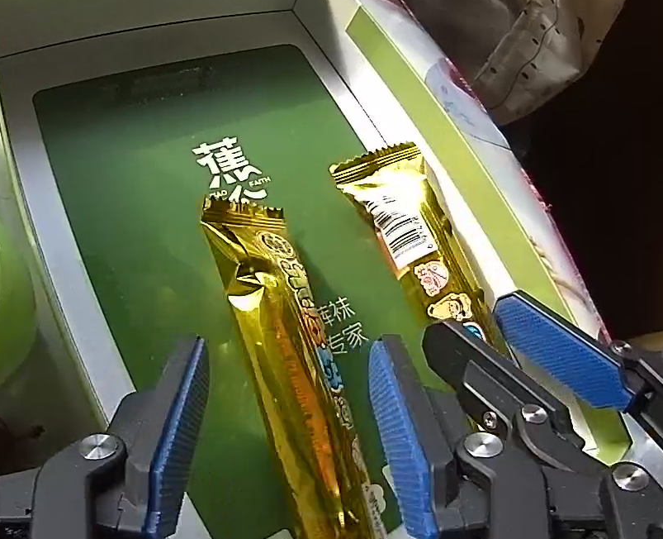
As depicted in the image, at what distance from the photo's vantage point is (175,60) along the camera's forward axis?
0.18 meters

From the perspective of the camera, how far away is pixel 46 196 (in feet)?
0.47

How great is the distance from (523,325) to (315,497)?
0.09m

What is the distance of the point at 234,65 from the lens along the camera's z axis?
195mm

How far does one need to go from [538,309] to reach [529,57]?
1.513 feet

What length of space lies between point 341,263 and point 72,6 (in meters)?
0.14

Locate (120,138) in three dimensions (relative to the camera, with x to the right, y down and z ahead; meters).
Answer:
(-0.073, -0.045, 0.161)

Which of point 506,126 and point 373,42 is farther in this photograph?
point 506,126

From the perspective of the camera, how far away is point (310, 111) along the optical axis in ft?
0.66

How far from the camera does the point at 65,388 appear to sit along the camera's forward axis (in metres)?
0.13

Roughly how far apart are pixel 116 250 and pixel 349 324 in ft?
0.26

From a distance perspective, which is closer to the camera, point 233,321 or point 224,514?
point 224,514

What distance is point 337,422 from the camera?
0.463ft

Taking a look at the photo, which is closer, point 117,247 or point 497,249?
point 117,247

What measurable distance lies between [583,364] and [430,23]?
46.8 centimetres

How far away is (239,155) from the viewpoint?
179 millimetres

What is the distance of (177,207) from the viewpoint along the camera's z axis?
0.528ft

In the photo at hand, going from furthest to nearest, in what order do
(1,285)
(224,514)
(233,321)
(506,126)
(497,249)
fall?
(506,126) > (497,249) > (233,321) > (224,514) > (1,285)

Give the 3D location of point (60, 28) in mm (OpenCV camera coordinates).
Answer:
(-101, -90, 156)

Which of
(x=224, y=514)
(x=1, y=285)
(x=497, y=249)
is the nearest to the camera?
(x=1, y=285)

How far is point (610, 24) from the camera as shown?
49.1 cm

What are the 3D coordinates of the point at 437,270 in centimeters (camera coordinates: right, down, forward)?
(3.6, 0.1, 16.9)

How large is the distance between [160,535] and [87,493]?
0.044 ft
